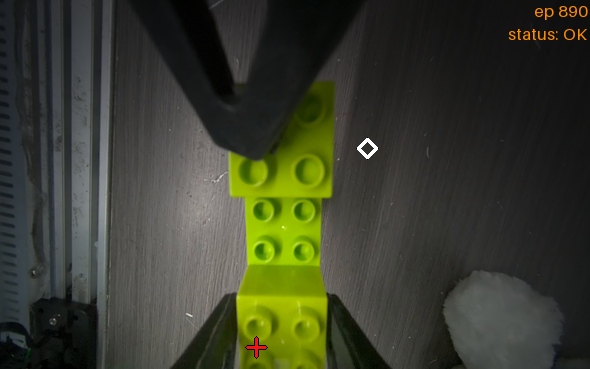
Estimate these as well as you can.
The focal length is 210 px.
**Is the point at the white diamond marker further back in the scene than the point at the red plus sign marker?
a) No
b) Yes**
b

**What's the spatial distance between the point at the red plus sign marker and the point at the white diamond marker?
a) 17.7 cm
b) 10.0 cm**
a

